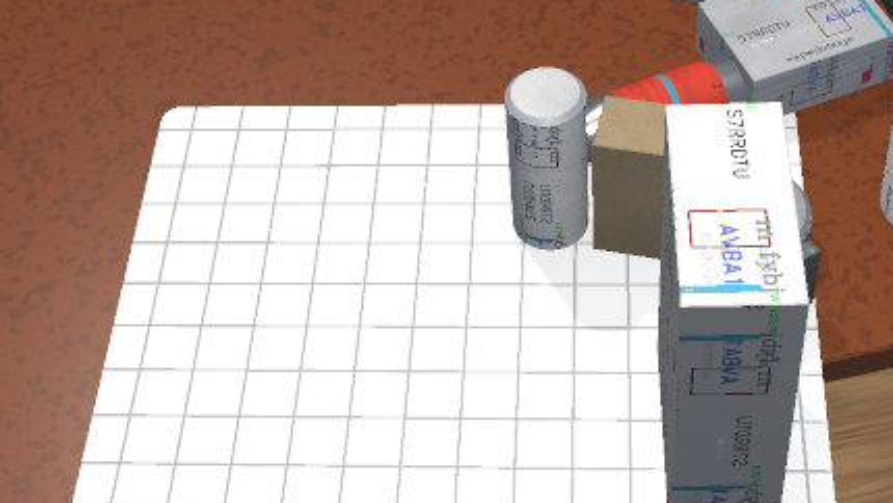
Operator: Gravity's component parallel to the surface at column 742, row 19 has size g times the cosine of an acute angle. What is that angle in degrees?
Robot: 90 deg
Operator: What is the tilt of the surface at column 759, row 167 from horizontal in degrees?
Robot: 0 deg
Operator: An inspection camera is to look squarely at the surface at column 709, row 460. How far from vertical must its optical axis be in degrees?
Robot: 90 deg
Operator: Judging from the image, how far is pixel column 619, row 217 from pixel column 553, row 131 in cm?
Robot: 9 centimetres
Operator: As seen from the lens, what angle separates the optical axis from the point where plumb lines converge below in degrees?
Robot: 39 deg
